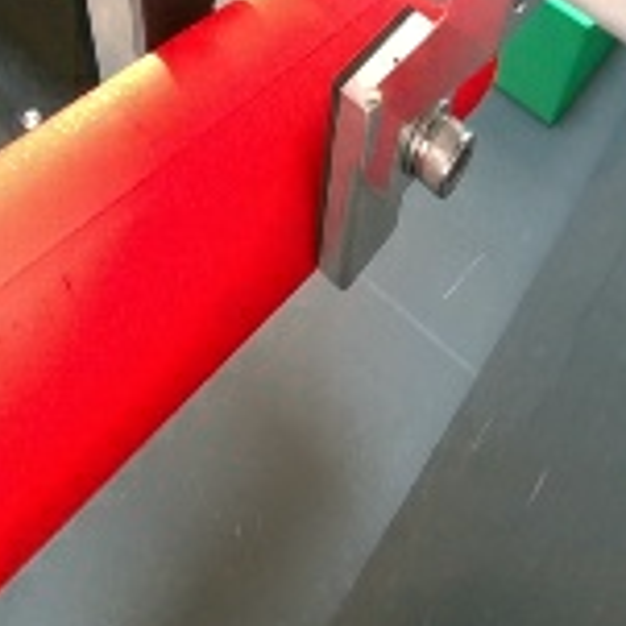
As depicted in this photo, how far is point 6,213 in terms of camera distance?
9.6 centimetres

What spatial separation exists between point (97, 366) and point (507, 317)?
0.782ft

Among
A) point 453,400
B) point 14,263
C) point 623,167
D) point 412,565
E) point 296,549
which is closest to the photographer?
point 14,263

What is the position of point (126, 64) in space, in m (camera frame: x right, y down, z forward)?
(-0.106, -0.107, 0.355)

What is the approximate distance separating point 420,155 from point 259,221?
2.9 centimetres

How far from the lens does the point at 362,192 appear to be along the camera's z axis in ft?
0.381

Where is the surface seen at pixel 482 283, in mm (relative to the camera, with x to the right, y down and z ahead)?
(77, -10, 310)

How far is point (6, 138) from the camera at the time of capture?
1.036 ft

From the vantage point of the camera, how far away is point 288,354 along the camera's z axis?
28.6 centimetres

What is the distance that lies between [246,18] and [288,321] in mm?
173

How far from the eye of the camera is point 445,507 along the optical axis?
23.8 centimetres

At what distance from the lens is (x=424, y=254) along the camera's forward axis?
31.5cm

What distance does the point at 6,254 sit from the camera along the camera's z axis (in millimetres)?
93

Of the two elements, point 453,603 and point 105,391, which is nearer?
point 105,391

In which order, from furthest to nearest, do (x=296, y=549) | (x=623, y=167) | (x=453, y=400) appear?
(x=623, y=167) → (x=453, y=400) → (x=296, y=549)

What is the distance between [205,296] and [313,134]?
0.031 meters

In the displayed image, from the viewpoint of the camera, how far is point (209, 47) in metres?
0.120

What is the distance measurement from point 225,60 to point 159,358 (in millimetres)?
44

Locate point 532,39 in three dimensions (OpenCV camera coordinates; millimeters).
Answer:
(110, -104, 338)

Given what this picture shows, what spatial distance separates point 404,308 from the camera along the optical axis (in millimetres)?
301

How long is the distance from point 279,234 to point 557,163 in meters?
0.264

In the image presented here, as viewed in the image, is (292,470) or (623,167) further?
(623,167)

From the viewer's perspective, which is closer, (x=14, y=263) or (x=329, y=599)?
(x=14, y=263)
